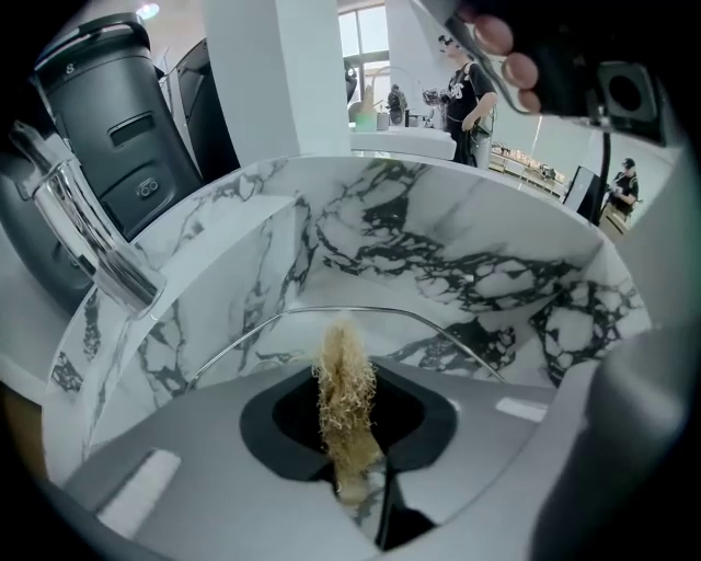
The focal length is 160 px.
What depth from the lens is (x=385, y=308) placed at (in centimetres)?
21.3

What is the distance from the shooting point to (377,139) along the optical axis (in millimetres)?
390

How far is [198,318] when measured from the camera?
11.2cm

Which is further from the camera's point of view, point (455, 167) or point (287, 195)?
point (287, 195)

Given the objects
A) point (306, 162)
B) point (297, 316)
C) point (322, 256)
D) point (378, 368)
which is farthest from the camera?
point (322, 256)

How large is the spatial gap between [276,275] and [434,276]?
18.8 centimetres

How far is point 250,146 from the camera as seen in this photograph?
30.1cm

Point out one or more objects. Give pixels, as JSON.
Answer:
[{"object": "glass pot lid", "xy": [422, 344]}]

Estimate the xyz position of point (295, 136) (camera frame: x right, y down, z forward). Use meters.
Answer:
(-0.095, -0.260, 0.243)

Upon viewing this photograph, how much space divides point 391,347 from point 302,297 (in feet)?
0.463

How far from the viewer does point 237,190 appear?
173 millimetres

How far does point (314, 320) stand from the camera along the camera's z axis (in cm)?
21.3

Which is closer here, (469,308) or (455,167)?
(455,167)

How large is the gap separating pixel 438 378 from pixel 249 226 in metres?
0.188

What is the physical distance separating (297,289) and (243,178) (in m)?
0.170

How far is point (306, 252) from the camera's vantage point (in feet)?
0.740

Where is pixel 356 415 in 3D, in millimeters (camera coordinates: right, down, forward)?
(6, 80, 79)

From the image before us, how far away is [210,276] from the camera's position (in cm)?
11.5
